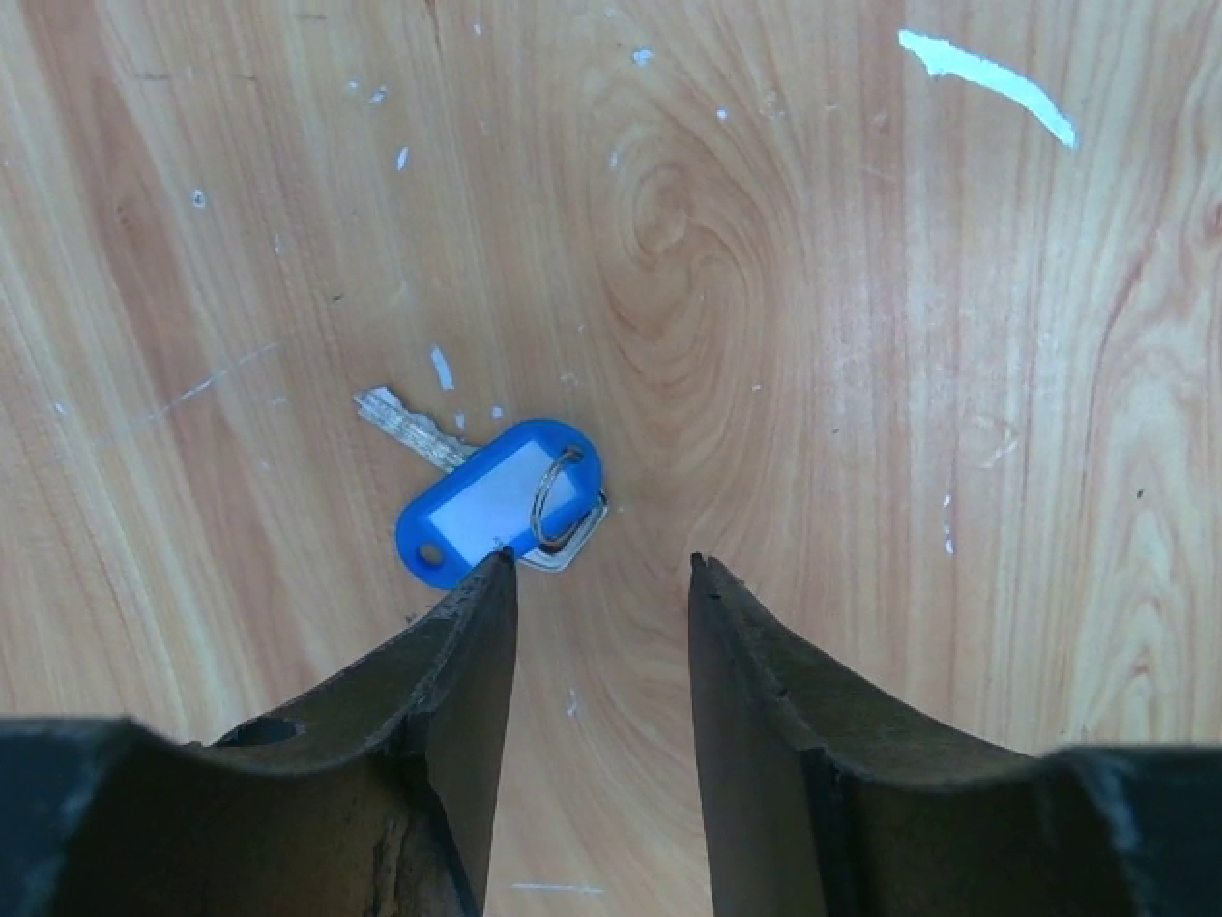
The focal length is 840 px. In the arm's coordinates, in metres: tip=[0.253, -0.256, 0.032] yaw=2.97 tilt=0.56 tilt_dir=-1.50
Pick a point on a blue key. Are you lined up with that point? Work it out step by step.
Blue key: at (466, 517)
Spot straight below the gripper: (618, 523)
Gap right in the image: about -0.029 m
Gap up in the image: about 0.003 m
Image right, in the arm's axes = (cos(yaw), sin(yaw)) = (cos(2.97), sin(2.97)) = (-0.985, 0.171)
Image up, in the arm's axes = (-sin(yaw), cos(yaw)) = (-0.171, -0.985)
Move = gap right * image right + gap up * image up = -0.029 * (-0.985, 0.171) + 0.003 * (-0.171, -0.985) = (0.028, -0.008) m
Target = tip + move = (0.253, -0.256) + (0.028, -0.008) = (0.281, -0.264) m
Length of the move = sqrt(0.028^2 + (-0.008)^2) = 0.029 m
Lined up (within 0.02 m)? 0.029 >= 0.02, so no
